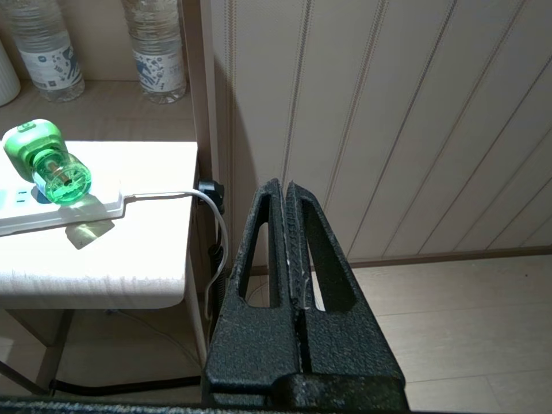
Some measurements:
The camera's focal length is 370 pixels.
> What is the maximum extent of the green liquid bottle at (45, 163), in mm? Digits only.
88
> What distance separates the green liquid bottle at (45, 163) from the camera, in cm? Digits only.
35.5
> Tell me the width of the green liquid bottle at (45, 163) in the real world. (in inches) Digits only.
2.0
